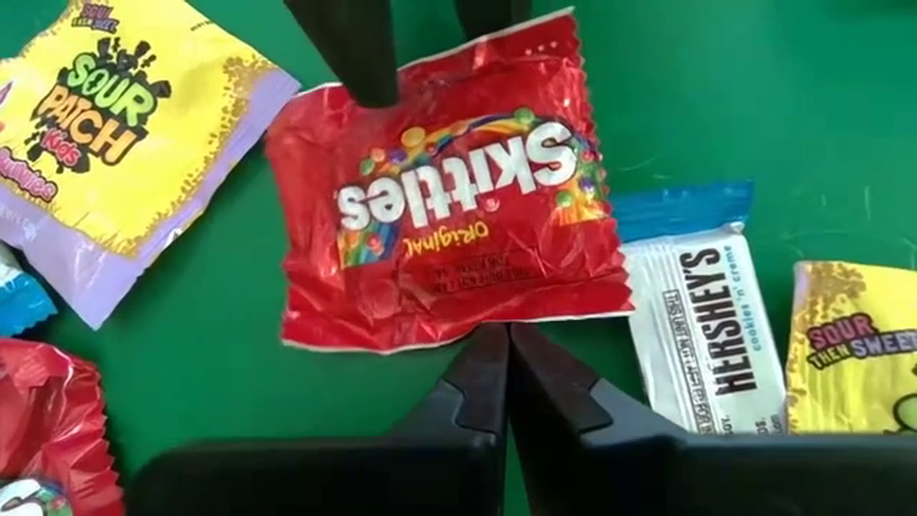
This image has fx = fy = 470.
Operator: Which direction, right or left, gets the red packet near (450, 222) over to the yellow packet near (141, 98)?
Robot: Left.
Operator: The yellow packet near (141, 98) won't move. To reach it, does the red packet near (450, 222) go up or down in the image?
Robot: Up.
Operator: Does moving the gripper forward 3 cm result in the fingertips passing the yellow packet near (141, 98)? Write 1 for yes and 0 for no.
Robot: 0
